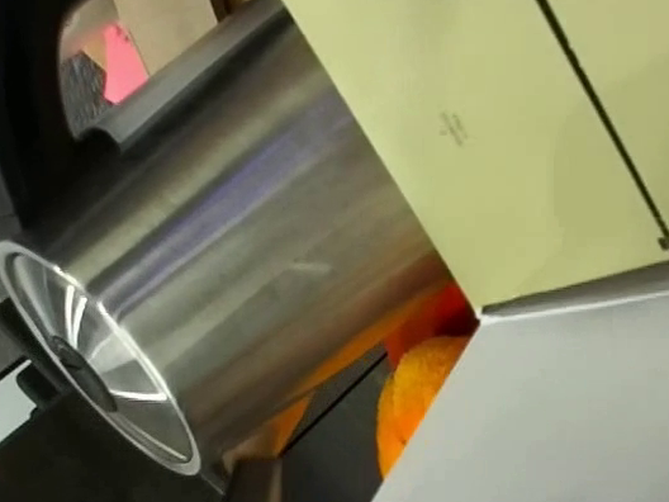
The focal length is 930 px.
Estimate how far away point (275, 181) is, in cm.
35.4
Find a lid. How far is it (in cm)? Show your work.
Position in the image: (101, 359)
Edge pixels: (0, 243), (197, 471)
Apparent size = sqrt((197 - 0)^2 + (471 - 243)^2) = 301 px
True size ≈ 11.4 cm
Depth = focal length * true size / apparent size = 930 * 11.4 / 301 = 35.2 cm
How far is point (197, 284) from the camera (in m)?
0.333
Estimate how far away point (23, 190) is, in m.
0.339
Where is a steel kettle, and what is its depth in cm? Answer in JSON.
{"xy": [214, 247], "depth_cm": 33.9}
